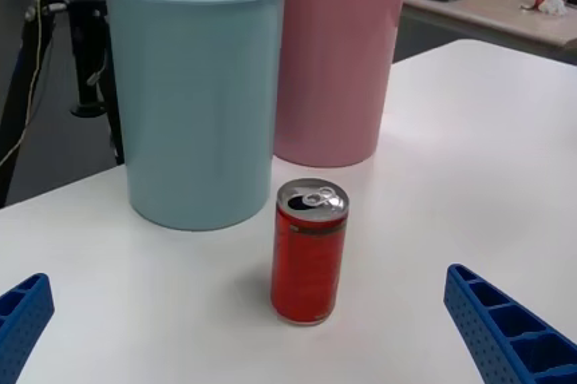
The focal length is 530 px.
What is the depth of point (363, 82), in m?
0.570
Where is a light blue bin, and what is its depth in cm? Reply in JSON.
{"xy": [196, 72], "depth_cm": 42.3}
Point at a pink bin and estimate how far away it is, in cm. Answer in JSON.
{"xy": [339, 34], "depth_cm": 53.3}
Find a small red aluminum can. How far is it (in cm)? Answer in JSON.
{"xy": [309, 224], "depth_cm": 35.6}
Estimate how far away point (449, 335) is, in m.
0.394
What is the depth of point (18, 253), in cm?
46.7
